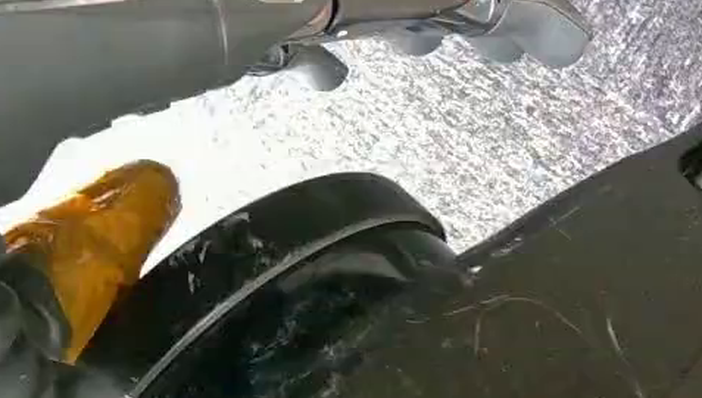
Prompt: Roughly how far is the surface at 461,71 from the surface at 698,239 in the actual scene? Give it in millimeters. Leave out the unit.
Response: 519

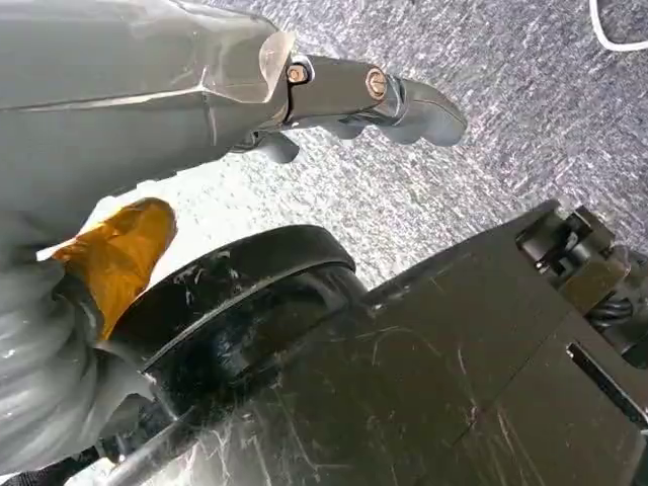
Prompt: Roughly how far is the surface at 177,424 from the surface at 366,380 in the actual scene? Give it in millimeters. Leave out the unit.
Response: 45

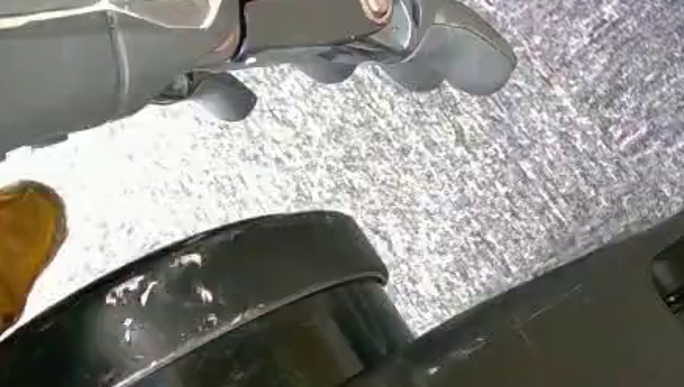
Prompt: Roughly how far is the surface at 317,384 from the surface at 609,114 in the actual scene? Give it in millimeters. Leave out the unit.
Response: 489

